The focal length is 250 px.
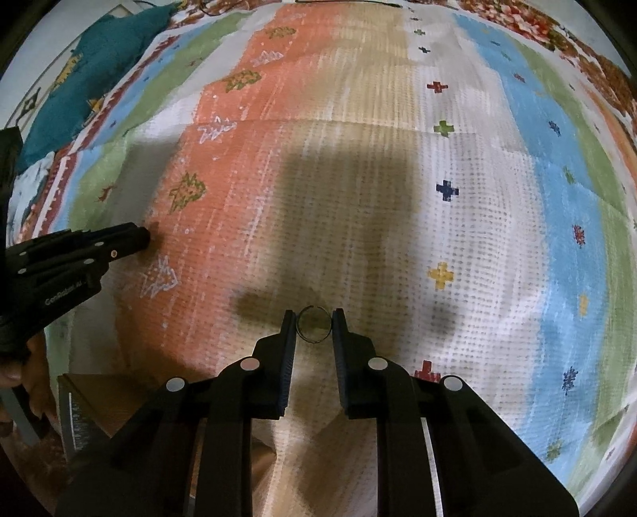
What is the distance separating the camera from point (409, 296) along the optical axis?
127 millimetres

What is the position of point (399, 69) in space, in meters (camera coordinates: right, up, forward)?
(0.080, 0.186, 0.175)

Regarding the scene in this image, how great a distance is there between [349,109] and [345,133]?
0.094 ft

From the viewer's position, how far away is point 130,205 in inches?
7.03

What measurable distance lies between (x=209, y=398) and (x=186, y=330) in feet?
0.293

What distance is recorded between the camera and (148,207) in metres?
0.173

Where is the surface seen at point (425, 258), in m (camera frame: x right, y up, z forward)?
(0.062, 0.001, 0.130)

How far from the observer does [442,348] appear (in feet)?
0.379

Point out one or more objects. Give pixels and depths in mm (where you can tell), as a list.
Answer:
- plain band [315,324]
- tablecloth [458,239]: 130 mm

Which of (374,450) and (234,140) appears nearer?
(374,450)

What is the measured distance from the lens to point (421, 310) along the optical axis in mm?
123

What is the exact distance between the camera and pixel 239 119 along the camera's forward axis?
18.1cm

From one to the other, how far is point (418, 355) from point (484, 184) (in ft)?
0.396

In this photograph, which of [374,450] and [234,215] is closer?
[374,450]

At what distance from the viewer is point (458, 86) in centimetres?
15.8

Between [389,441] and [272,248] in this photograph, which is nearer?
[389,441]

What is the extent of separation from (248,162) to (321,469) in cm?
21.1

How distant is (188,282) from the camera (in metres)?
0.147
